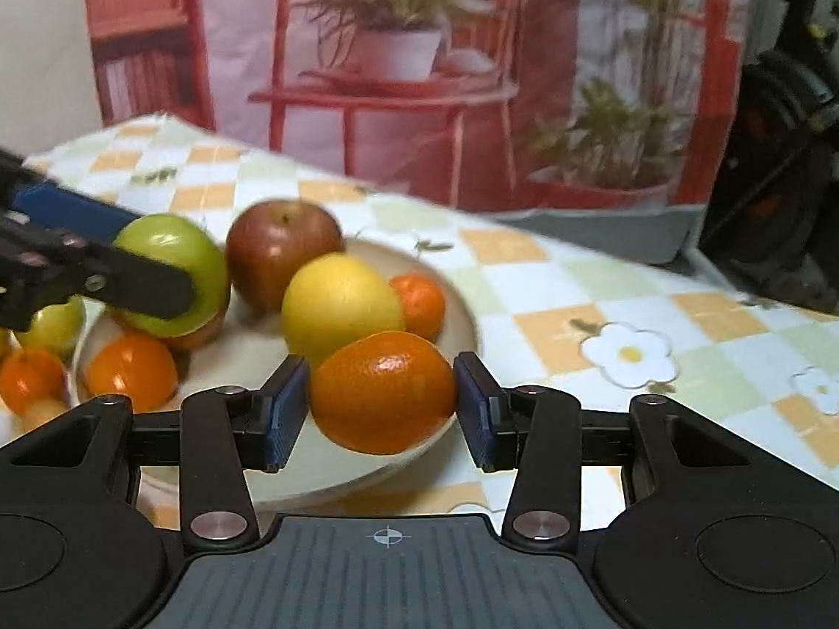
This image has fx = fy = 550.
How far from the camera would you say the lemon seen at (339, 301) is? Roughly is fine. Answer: 0.23m, roughly.
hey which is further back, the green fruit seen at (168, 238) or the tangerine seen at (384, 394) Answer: I think the green fruit.
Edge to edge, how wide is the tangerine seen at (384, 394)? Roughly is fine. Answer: Roughly 0.04m.
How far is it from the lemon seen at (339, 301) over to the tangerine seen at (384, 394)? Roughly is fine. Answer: Straight line: 0.10m.
